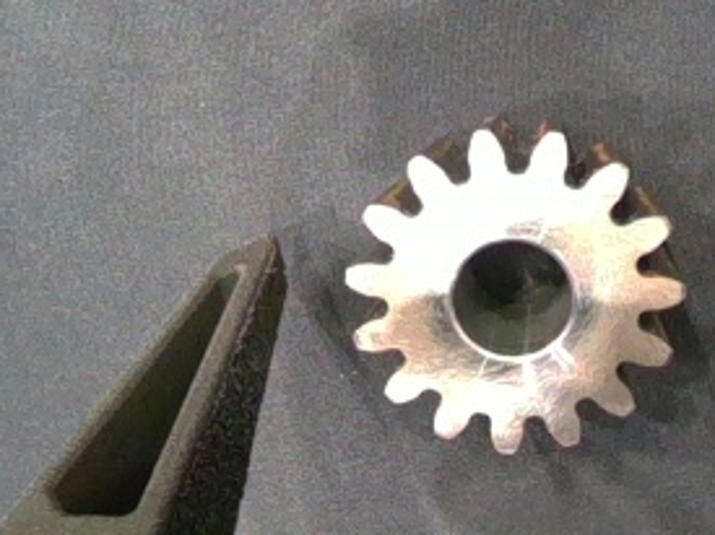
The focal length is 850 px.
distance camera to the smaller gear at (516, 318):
11.4 cm
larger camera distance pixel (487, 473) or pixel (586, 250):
pixel (487, 473)
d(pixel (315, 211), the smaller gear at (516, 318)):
3.4 cm
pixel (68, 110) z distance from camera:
13.1 cm
